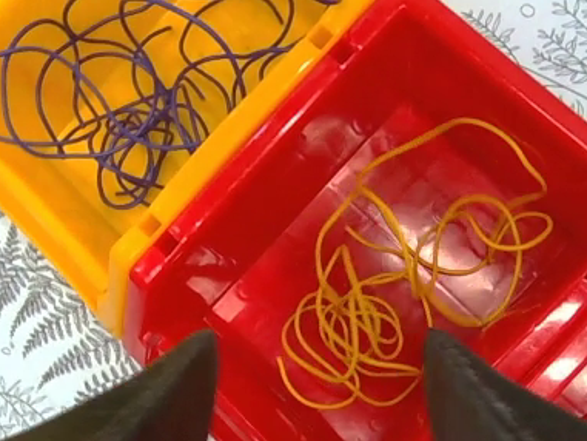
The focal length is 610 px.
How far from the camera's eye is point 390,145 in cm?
27.7

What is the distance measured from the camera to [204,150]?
0.215 metres

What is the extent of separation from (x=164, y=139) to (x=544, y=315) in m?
0.191

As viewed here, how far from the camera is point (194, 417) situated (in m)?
0.121

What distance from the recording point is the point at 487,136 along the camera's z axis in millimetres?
233

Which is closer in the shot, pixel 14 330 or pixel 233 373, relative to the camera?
pixel 233 373

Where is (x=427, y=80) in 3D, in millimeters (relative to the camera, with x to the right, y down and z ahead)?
(51, -53, 232)

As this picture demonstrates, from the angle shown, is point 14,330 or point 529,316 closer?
point 529,316

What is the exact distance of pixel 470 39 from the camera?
0.660 feet

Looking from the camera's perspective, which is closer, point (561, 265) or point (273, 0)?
point (561, 265)

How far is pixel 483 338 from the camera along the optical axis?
0.249 meters

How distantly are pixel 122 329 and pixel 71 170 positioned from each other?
9.8cm

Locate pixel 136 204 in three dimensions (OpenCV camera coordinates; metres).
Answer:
(-0.075, -0.007, 0.296)

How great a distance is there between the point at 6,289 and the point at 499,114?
252mm

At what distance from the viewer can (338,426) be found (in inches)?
10.39

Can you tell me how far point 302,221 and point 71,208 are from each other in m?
0.106

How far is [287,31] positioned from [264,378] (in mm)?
162

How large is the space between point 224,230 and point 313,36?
7.6 cm

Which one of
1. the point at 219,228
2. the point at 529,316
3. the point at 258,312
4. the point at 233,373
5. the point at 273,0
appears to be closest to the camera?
the point at 529,316

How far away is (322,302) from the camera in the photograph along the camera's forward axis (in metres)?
0.273

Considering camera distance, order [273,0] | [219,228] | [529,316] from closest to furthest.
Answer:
1. [529,316]
2. [219,228]
3. [273,0]

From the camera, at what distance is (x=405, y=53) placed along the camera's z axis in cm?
22.3

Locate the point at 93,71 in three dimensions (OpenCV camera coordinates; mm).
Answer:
(-92, -68, 288)
